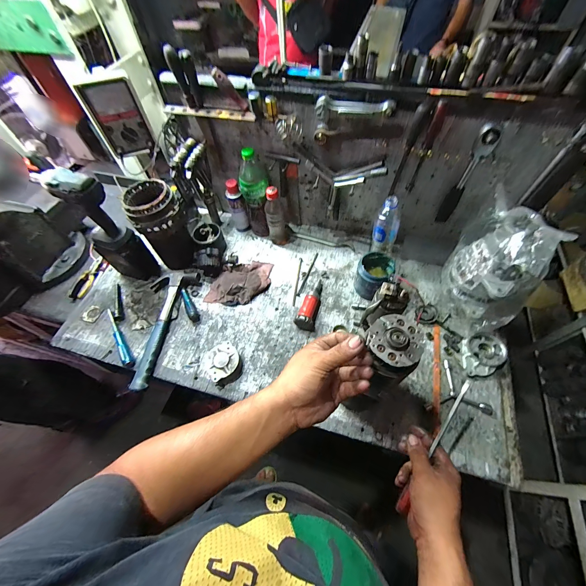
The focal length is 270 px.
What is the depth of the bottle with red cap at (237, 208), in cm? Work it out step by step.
Edges: (229, 178), (243, 231)
Real size across the view ≈ 17.1 cm
Size in pixels = √((243 - 229)² + (231 - 178)²) = 55 px
Depth = focal length · real size / size in pixels = 270 · 17.1 / 55 = 83.9 cm
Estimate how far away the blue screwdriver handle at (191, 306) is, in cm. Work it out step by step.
Edges: (181, 289), (197, 322)
Real size across the view ≈ 10.1 cm
Size in pixels = √((197 - 181)² + (322 - 289)²) = 37 px
Depth = focal length · real size / size in pixels = 270 · 10.1 / 37 = 73.7 cm
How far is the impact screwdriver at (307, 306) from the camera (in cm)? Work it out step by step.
Edges: (319, 279), (307, 331)
Real size across the view ≈ 14.3 cm
Size in pixels = √((319 - 307)² + (331 - 279)²) = 53 px
Depth = focal length · real size / size in pixels = 270 · 14.3 / 53 = 72.8 cm
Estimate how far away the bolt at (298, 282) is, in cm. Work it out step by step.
Edges: (301, 258), (293, 306)
Real size across the view ≈ 14.4 cm
Size in pixels = √((301 - 293)² + (306 - 258)²) = 49 px
Depth = focal length · real size / size in pixels = 270 · 14.4 / 49 = 79.3 cm
